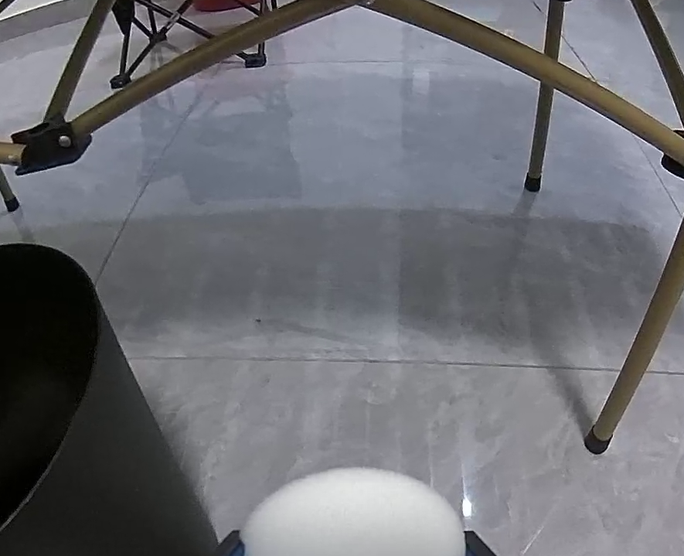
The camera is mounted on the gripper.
### How much farther than the point at 84,380 is the point at 233,363 from the camera?
199 mm.

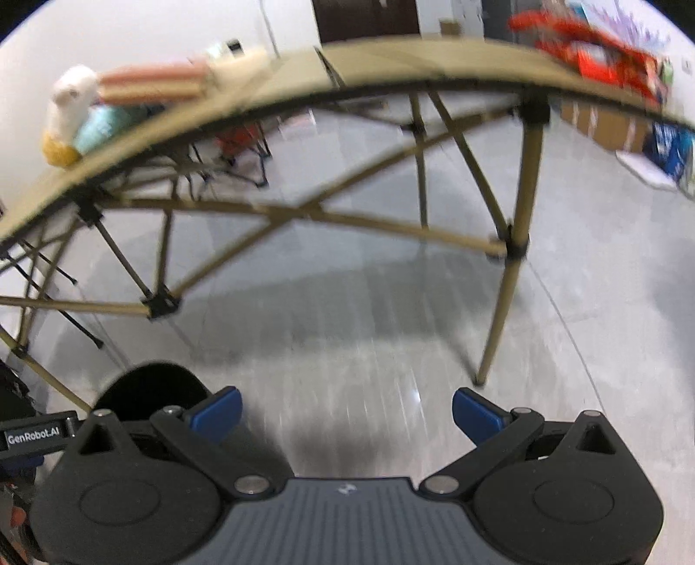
### How much farther than the point at 121,129 is the point at 262,362 from the camera?
422 mm.

